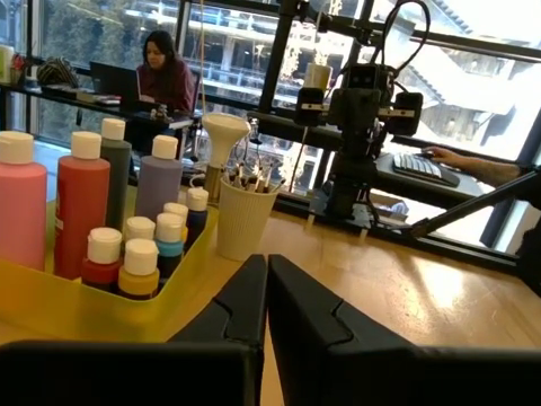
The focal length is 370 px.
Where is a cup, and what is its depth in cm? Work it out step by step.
Position in the image: (245, 206)
Edge pixels: (218, 217), (263, 227)
Size in the image = sqrt((263 - 218)^2 + (227 - 217)^2) = 46 px
Real size: about 6.5 cm
Depth = focal length * real size / size in the image = 370 * 6.5 / 46 = 52.3 cm
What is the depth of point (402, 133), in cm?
54.3
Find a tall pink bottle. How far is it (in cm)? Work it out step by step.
Position in the image: (12, 175)
Edge pixels: (14, 132), (14, 262)
Size in the image = 262 - 132 = 130 px
Real size: about 11.0 cm
Depth = focal length * real size / size in the image = 370 * 11.0 / 130 = 31.3 cm
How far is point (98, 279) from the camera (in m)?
0.30
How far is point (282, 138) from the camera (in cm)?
123.2
